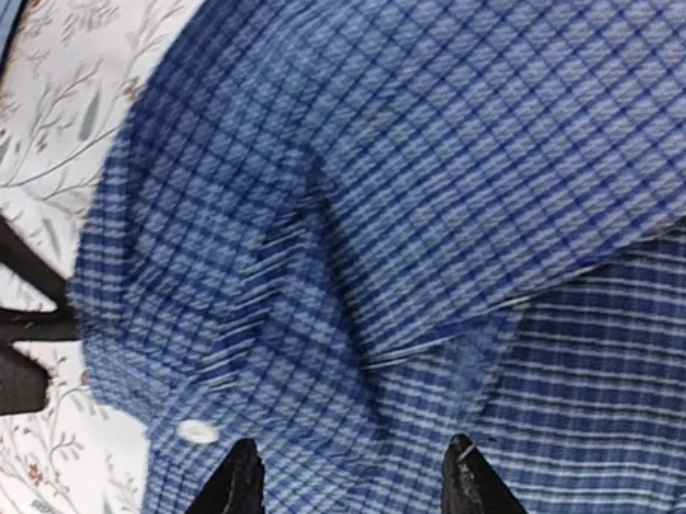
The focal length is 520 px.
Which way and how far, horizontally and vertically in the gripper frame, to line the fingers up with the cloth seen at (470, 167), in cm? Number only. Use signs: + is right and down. [3.7, -3.1]
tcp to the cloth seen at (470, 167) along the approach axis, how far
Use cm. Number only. 7.7
